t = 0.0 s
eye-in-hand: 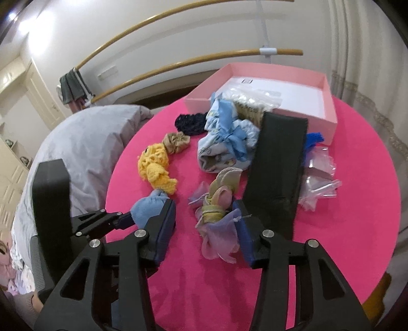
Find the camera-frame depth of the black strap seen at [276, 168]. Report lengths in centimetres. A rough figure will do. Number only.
14
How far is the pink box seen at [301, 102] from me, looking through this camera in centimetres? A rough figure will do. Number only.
27
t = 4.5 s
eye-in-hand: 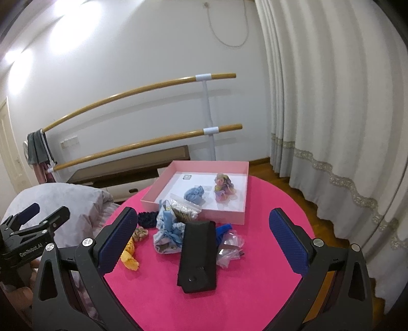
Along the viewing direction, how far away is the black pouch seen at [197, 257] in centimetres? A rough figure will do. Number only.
24
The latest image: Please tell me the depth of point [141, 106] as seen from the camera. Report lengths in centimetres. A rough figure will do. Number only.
143
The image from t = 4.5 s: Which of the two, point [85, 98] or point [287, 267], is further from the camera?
point [85, 98]
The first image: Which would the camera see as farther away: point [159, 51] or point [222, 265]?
point [159, 51]
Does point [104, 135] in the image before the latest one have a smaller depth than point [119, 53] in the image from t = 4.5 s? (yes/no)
Yes
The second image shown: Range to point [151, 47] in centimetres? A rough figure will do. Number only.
117
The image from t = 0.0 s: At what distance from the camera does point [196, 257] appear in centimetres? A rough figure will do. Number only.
15
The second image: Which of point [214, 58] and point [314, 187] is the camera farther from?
point [214, 58]
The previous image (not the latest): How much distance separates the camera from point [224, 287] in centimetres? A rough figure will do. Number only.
12
